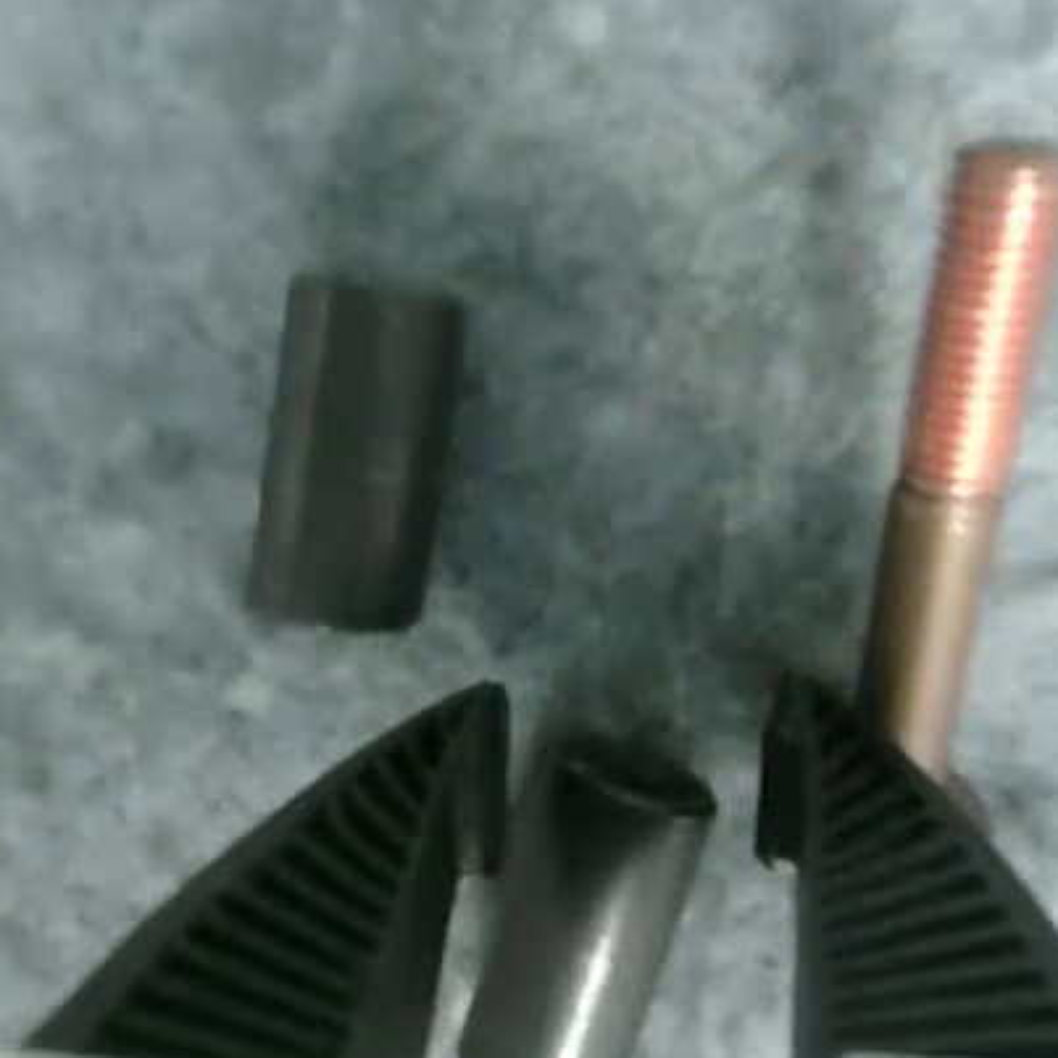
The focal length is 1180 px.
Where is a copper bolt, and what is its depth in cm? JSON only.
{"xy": [959, 432], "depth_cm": 10.3}
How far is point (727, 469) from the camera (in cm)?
12.4
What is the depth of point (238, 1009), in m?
0.08
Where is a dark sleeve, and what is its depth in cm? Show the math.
Position in the image: (580, 927)
Endpoints: (495, 889), (666, 949)
Size in pixels = sqrt((666 - 495)^2 + (949 - 889)^2) = 181 px
True size: about 1.9 cm
Distance from the camera = focal length * true size / size in pixels = 1180 * 1.9 / 181 = 12.4 cm
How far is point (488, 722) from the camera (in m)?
0.12
